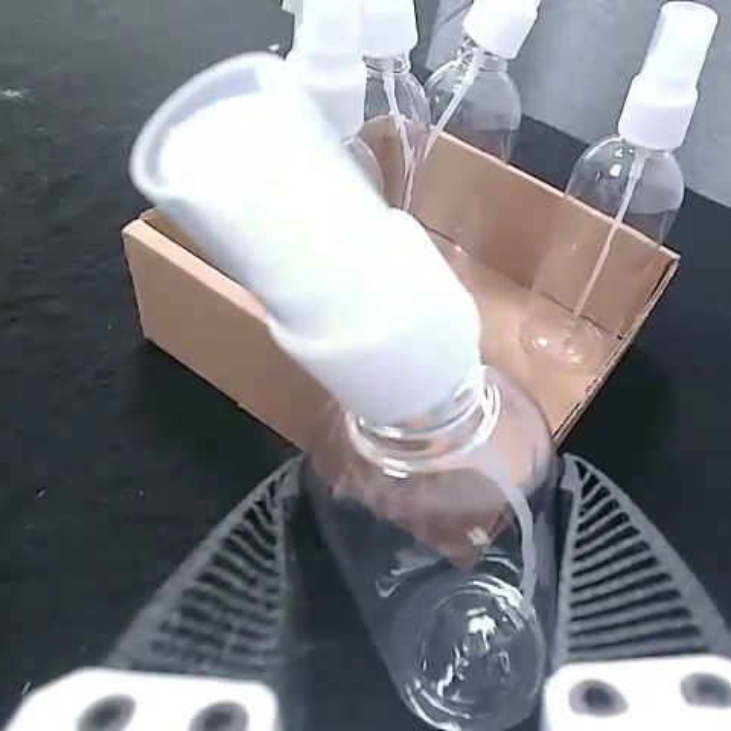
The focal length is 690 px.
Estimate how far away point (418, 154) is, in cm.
26.8
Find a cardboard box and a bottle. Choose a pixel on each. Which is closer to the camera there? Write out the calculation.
Cardboard box: at (480, 204), depth ~ 30.2 cm
Bottle: at (625, 178), depth ~ 24.2 cm
Comparison: 24.2 < 30.2
Answer: bottle
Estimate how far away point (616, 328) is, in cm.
28.7
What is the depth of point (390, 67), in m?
0.24
